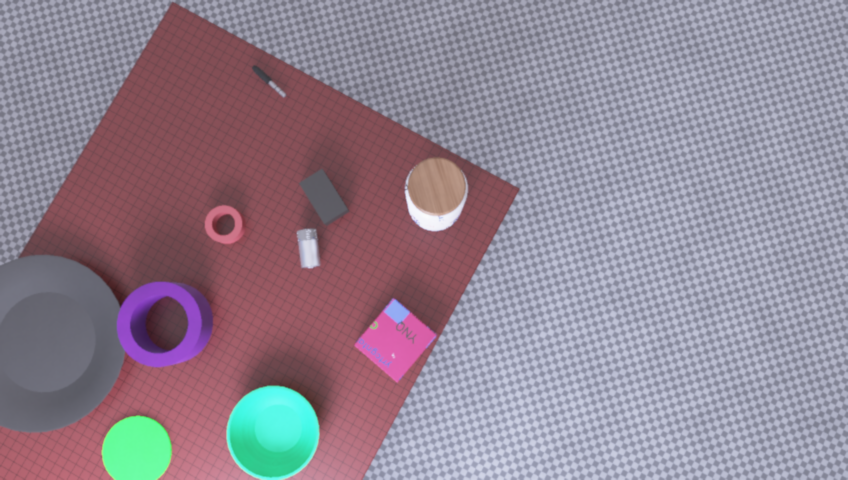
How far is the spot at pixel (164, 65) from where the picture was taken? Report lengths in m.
about 0.944 metres
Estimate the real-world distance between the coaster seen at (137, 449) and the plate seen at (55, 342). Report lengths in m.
about 0.184 metres
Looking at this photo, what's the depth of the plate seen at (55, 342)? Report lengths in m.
about 0.906 metres
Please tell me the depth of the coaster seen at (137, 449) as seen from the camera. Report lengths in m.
about 0.893 metres
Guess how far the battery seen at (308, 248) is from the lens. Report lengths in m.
about 0.894 metres
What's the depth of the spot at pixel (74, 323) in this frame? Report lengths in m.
about 0.908 metres
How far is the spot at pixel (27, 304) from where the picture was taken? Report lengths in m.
about 0.911 metres
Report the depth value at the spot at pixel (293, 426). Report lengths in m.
about 0.895 metres
